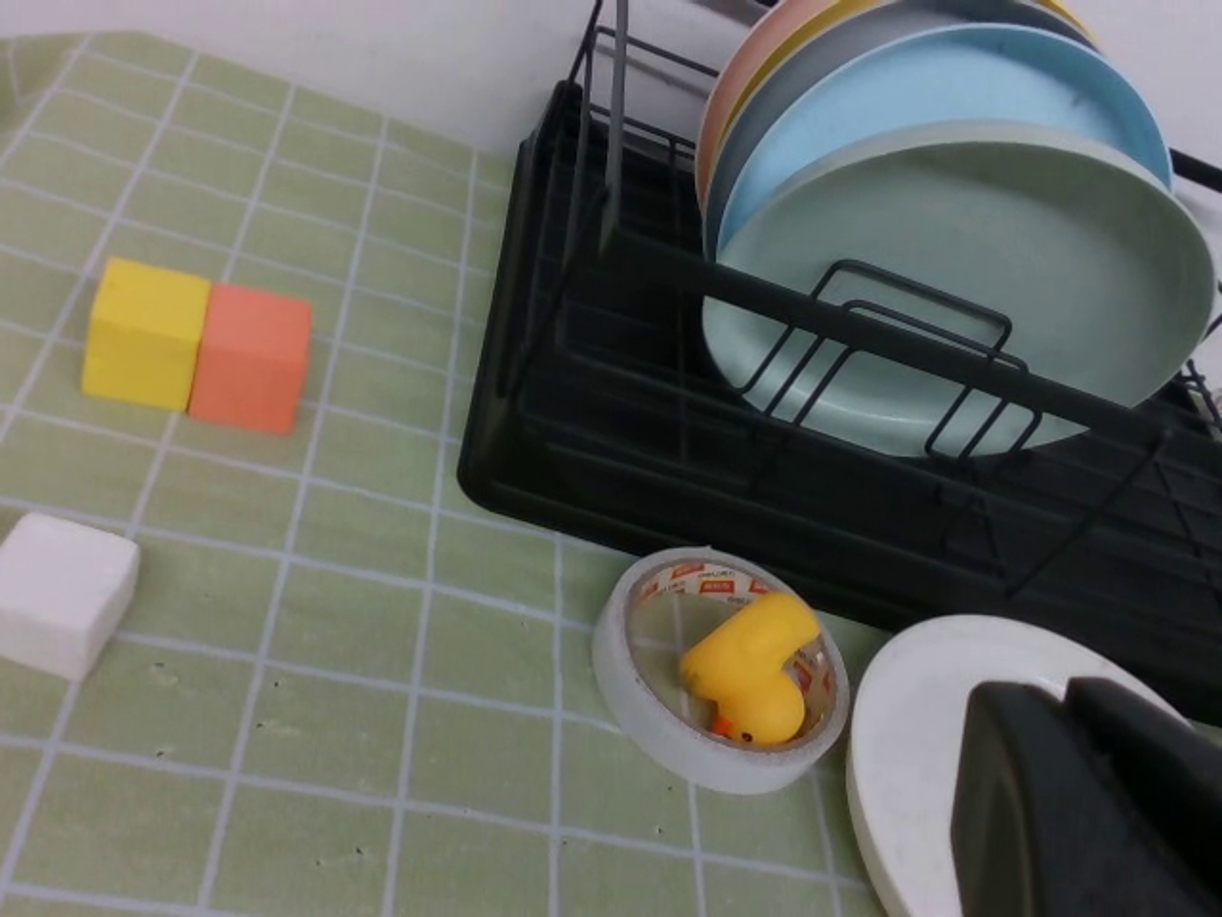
(1) The white block at pixel (62, 595) or the orange block at pixel (251, 356), which one's closer?
Solution: the white block
(2) Give me the depth of the yellow block at pixel (151, 335). In m, please.
Solution: roughly 0.413 metres
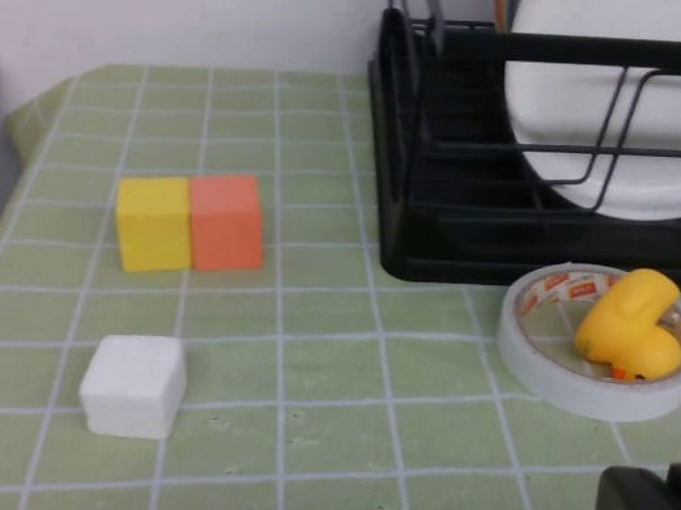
(3) The plate or the yellow duck, which one's closer?
Solution: the yellow duck
(4) Give me the depth of the white cube. In m, please.
Solution: roughly 0.331 metres
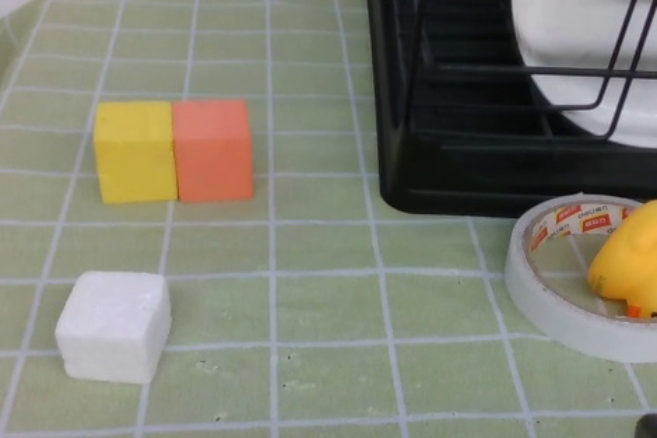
(5) Give me the depth of the white block. In m, please.
Solution: roughly 0.329 metres
